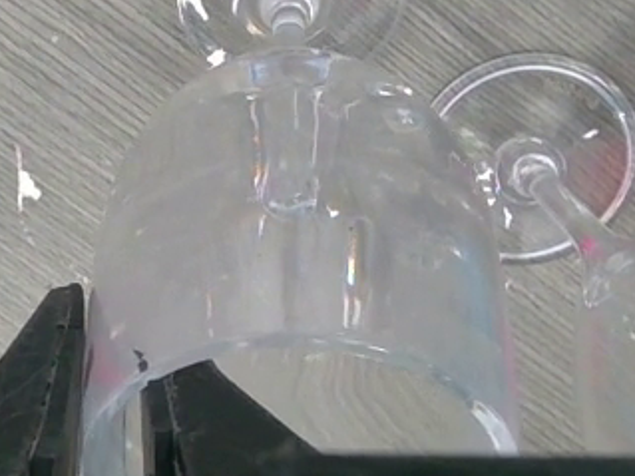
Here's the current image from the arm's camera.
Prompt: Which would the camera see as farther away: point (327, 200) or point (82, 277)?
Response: point (82, 277)

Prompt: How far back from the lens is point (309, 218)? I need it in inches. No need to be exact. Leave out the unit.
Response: 5

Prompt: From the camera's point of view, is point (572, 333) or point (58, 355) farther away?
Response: point (572, 333)

